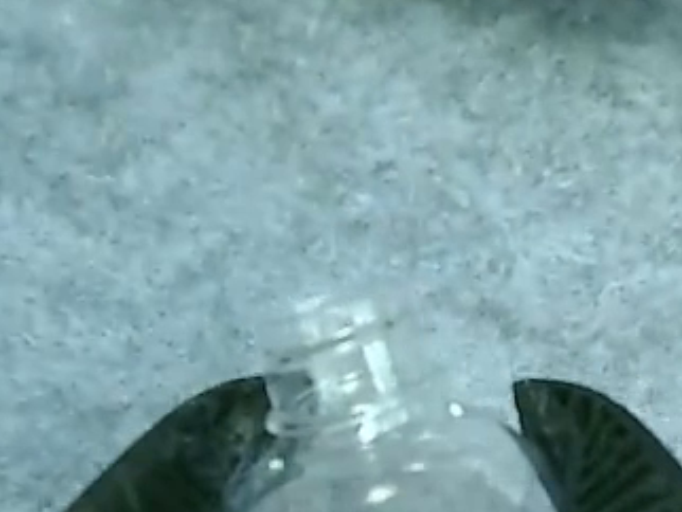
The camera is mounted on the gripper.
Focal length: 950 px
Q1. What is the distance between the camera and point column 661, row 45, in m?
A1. Approximately 0.135m.

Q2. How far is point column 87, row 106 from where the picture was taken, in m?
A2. Approximately 0.142m.

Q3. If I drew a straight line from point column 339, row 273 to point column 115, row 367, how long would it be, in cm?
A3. Approximately 3.7cm.

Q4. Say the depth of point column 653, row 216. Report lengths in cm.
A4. Approximately 14.2cm.

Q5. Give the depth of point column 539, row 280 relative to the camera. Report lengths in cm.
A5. Approximately 14.5cm.

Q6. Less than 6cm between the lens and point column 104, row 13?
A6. No.

